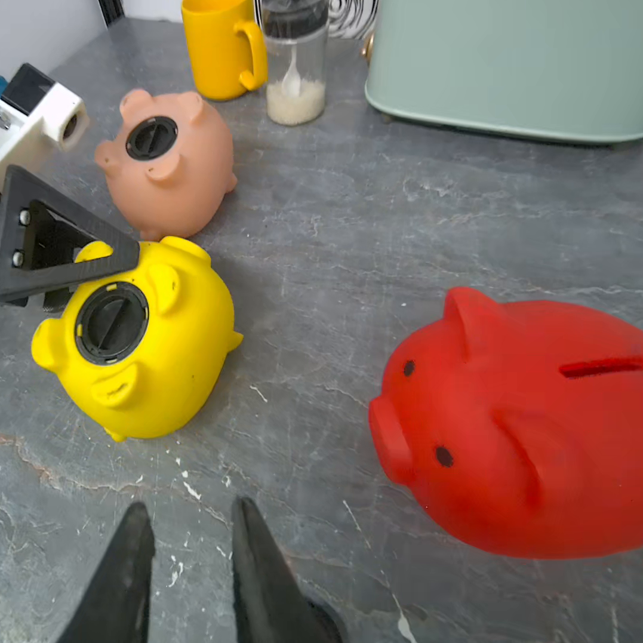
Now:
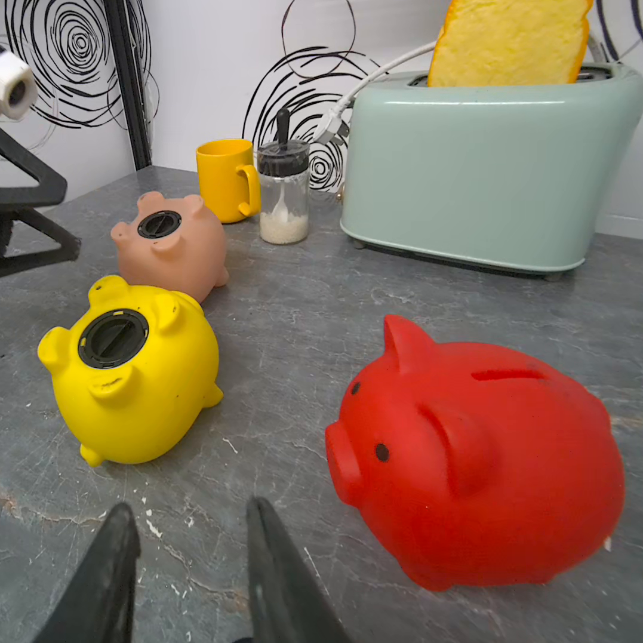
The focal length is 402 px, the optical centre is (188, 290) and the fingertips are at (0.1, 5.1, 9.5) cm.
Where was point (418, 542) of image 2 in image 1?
[478, 539]
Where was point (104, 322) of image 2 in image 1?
[99, 301]
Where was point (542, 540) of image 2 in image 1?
[619, 535]
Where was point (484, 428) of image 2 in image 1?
[575, 446]
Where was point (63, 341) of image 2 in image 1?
[57, 335]
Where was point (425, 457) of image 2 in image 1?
[499, 474]
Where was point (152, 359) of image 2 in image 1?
[157, 348]
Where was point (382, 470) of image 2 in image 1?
[443, 471]
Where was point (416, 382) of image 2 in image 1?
[490, 379]
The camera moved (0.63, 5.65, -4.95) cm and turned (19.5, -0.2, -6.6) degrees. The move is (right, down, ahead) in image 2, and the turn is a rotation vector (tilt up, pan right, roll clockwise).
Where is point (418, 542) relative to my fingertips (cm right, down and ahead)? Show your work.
Same point in image 1: (478, 539)
Lens distortion: small
Corrected for the turn = (478, 539) rotated by (-19.5, 0.2, 6.6) degrees = (540, 845)
Shift in y = 845 - 542 = 303 px
Pixels from centre = 845 - 290 = 555 px
Depth = (focal length * move down - pixels from centre * move ahead) / shift = (402 * 5.65 - 555 * (-4.95)) / 303 = (2271.3 - (-2747.25)) / 303 = 5018.55 / 303 = 16.6 cm
Right of the camera ≈ 9.5 cm
Down from the camera ≈ 9.7 cm
From the fingertips = (right, down, depth) - fingertips = (9.5, 9.7, 16.6) - (0.1, 5.1, 9.5) = (9.4, 4.6, 7.1) cm
Between the fingers? no
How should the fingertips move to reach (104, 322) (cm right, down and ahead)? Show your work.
Same point in image 1: (99, 301)
Lens distortion: small
Corrected for the turn = (99, 301) rotated by (-19.5, 0.2, 6.6) degrees = (86, 433)
Shift in y = 433 - 322 = 111 px
Pixels from centre = 433 - 290 = 143 px
Depth = (focal length * move down - pixels from centre * move ahead) / shift = (402 * 5.65 - 143 * (-4.95)) / 111 = (2271.3 - (-707.85)) / 111 = 2979.15 / 111 = 26.8 cm
Right of the camera = (x - centre x) * depth / focal length = (104 - 188) * 26.8 / 402 = -5.6 cm
Down from the camera = (y - centre y) * depth / focal length = (322 - 290) * 26.8 / 402 = 2.1 cm
From the fingertips = (right, down, depth) - fingertips = (-5.6, 2.1, 26.8) - (0.1, 5.1, 9.5) = (-5.7, -3.0, 17.3) cm
Between the fingers? no
